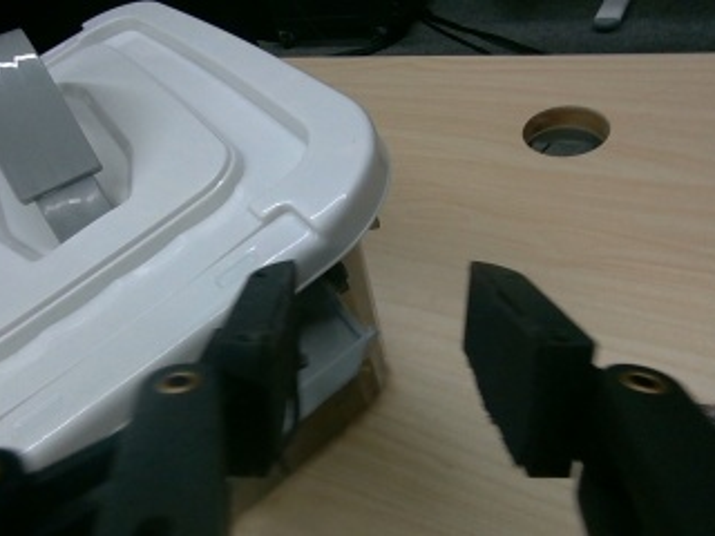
range to the spot at [401, 72]: 400 mm.
closest between the spot at [671, 74] and the spot at [264, 199]: The spot at [264, 199].
d(the spot at [262, 68], the spot at [177, 146]): 46 mm.
the spot at [215, 304] ↔ the spot at [401, 72] distance: 348 mm.
d(the spot at [264, 199], the spot at [669, 23]): 1684 mm.
the spot at [262, 68] depth (from camera): 187 mm.
the spot at [177, 146] depth from viewpoint: 174 mm.
